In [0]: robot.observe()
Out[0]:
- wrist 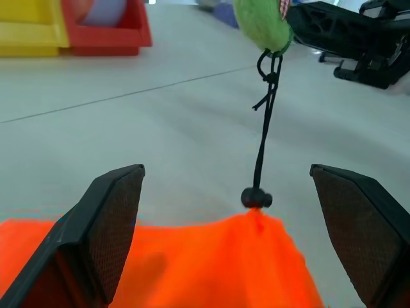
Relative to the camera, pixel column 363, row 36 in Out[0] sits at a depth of 17.9 centimeters.
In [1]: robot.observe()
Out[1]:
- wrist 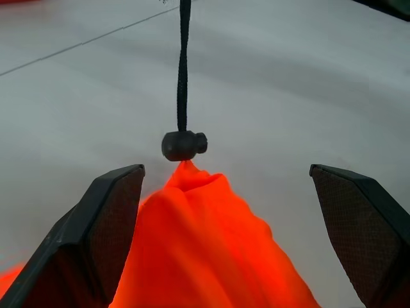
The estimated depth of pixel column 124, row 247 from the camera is 7.8 centimeters.
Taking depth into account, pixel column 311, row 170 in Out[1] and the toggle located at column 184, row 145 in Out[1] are 5.7 centimeters apart.
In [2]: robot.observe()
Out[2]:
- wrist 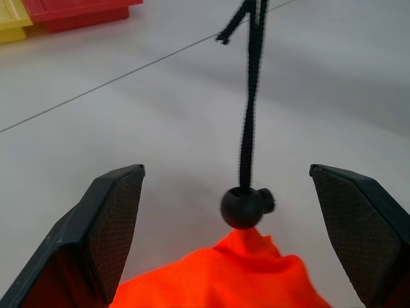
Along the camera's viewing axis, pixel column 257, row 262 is 13.4 centimeters out.
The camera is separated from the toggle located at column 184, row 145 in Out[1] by 12.0 centimeters.
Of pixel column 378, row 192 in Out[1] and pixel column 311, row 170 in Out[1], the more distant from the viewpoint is pixel column 311, row 170 in Out[1].
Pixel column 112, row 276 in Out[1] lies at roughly 6.9 centimeters from the camera.
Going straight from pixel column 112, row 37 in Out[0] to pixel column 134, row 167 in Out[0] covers 35.1 centimeters.
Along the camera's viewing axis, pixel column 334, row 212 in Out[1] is 8.6 centimeters out.
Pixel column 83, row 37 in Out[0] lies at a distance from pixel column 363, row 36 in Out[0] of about 34.6 centimeters.
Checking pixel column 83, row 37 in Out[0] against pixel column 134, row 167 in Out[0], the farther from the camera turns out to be pixel column 83, row 37 in Out[0].
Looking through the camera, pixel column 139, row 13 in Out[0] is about 39.6 centimeters away.
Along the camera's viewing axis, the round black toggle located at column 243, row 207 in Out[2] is 10.0 centimeters out.
